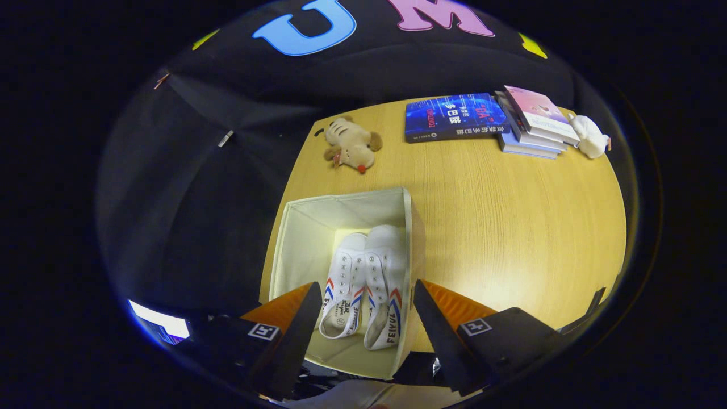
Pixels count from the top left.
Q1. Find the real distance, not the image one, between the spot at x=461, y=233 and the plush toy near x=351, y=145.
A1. 13.9 in

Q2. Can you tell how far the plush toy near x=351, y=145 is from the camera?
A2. 17.8 in

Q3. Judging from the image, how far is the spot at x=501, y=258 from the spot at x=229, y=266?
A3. 37.7 in

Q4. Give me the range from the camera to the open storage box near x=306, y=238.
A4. 12.5 in

